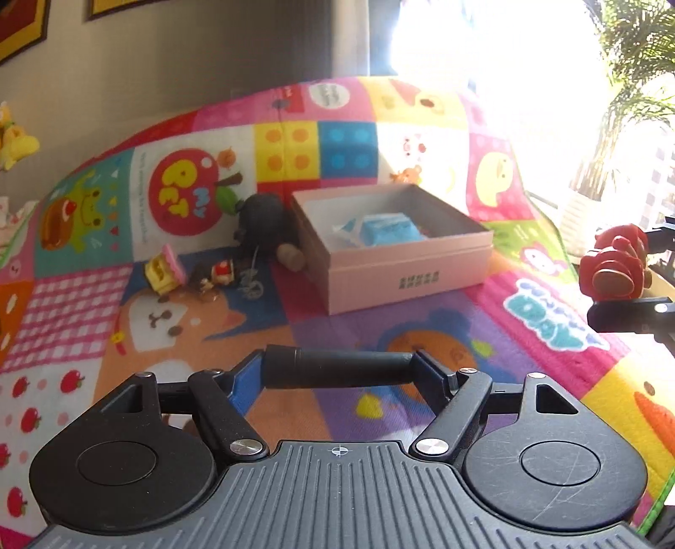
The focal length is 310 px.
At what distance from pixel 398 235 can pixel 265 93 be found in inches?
14.24

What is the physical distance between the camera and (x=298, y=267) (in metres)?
0.38

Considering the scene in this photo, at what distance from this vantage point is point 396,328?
30.0 cm

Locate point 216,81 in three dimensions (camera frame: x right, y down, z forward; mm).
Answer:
(-481, -783, 1003)

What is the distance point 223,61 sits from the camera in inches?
38.05

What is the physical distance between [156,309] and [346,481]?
1.100ft

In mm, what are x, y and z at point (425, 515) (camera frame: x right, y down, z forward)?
(15, 40, 41)

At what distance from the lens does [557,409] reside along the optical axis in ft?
0.24

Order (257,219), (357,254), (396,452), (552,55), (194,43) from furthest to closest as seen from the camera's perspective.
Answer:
(552,55) → (194,43) → (257,219) → (357,254) → (396,452)

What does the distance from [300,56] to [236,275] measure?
0.79 m

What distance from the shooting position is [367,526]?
0.04m

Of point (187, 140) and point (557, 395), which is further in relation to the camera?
point (187, 140)

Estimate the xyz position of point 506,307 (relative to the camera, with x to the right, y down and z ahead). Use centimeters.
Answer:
(19.2, 3.1, 32.3)

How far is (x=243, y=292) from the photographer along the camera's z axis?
0.34m

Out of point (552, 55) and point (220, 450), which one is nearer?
point (220, 450)

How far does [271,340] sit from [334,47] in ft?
2.25

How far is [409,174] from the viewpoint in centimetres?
52.7

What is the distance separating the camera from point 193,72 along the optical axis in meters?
0.94

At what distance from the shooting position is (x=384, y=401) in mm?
227

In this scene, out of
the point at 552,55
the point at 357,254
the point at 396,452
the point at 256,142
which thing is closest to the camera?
the point at 396,452

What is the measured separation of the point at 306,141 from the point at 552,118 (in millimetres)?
1892

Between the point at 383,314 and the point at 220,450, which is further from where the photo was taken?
the point at 383,314

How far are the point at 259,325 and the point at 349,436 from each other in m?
0.14
